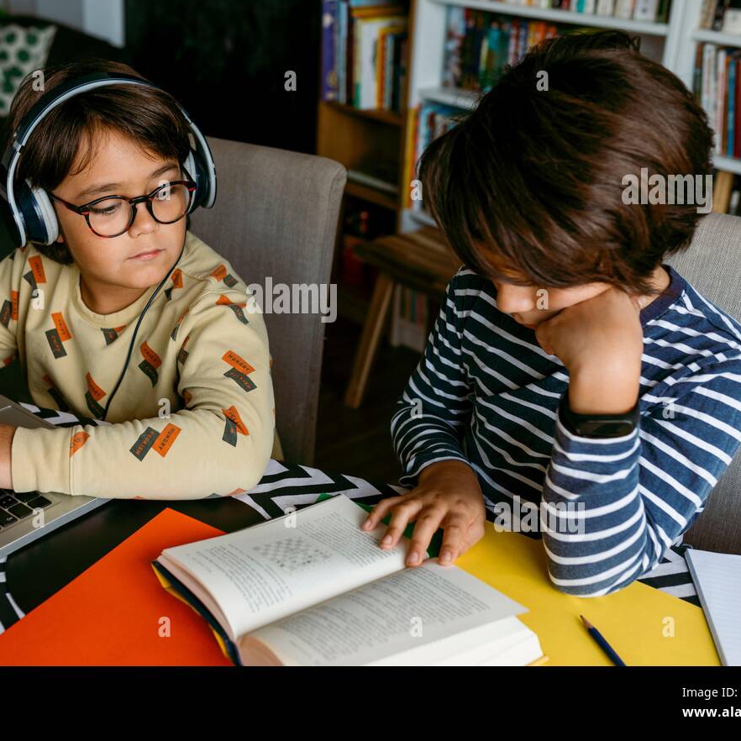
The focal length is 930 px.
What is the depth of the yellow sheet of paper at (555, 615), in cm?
78.5
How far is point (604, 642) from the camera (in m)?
0.746
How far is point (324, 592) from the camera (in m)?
0.758
